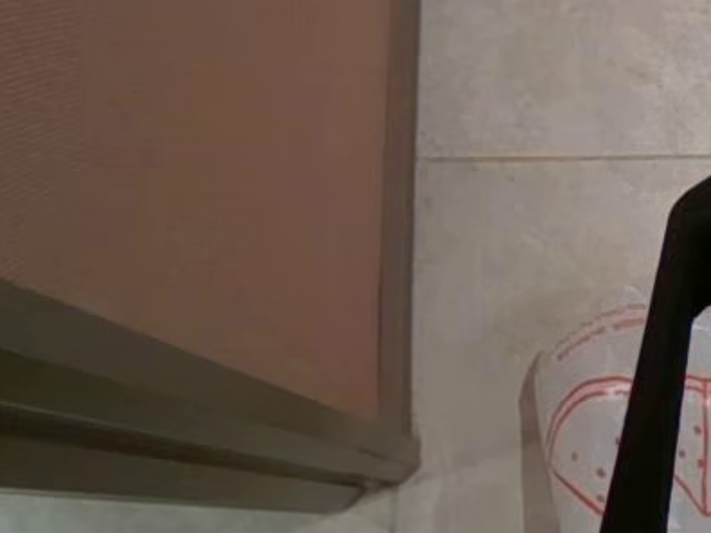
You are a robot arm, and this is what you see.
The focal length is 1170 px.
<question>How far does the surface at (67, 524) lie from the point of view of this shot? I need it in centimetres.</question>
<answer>Roughly 69.9 centimetres</answer>
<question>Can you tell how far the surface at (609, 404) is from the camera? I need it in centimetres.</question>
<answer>Roughly 54.6 centimetres</answer>
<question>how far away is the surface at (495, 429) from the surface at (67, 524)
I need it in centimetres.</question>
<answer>Roughly 23.8 centimetres</answer>
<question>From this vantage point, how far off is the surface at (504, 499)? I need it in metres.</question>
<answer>Roughly 0.648 metres</answer>
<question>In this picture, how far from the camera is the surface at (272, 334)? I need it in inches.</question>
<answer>Roughly 18.2 inches</answer>
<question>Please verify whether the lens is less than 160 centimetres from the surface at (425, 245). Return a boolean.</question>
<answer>True</answer>
